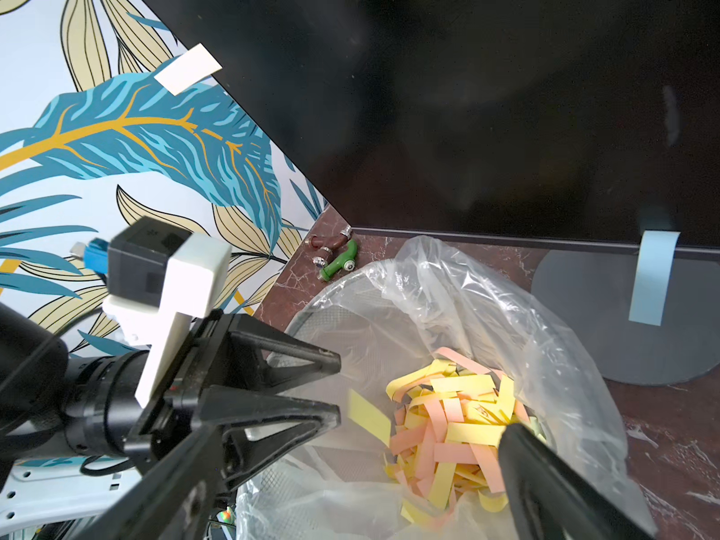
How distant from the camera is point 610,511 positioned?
0.205 feet

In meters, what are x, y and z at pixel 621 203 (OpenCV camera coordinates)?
(0.187, -0.044, 0.216)

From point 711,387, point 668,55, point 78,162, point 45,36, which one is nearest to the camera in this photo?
point 668,55

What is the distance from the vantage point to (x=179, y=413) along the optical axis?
16.3 cm

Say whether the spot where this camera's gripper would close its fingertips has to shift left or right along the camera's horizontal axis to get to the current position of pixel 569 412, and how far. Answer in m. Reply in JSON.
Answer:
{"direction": "right", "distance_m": 0.104}

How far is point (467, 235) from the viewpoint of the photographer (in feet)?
1.07

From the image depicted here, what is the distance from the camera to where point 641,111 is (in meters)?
0.16

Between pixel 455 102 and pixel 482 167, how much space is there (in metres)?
0.06

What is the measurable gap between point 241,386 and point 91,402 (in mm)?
84

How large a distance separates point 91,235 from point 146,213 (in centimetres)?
8.7

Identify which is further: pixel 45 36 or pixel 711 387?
pixel 45 36

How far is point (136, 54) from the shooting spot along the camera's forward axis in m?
0.47

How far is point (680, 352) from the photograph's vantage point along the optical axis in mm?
334

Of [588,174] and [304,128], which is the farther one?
[304,128]

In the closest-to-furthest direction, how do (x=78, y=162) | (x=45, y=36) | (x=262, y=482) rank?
1. (x=262, y=482)
2. (x=45, y=36)
3. (x=78, y=162)

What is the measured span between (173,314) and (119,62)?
0.53 meters

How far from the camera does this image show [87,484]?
0.35 metres

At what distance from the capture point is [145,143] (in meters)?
0.52

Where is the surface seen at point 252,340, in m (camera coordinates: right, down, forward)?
(-0.073, 0.045, 0.207)

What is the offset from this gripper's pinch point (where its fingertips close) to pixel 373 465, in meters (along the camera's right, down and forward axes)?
(0.015, 0.157, 0.251)

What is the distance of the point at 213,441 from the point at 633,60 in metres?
0.22

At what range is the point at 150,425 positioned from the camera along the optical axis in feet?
0.51

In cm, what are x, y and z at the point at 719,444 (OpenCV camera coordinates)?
(35.3, 16.0, 30.2)

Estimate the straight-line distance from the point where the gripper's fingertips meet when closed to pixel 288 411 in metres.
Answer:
0.09

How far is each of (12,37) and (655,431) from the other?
0.88m

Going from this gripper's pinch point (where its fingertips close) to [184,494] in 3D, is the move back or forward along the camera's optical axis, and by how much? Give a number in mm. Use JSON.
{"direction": "back", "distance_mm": 19}

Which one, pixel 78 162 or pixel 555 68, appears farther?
pixel 78 162
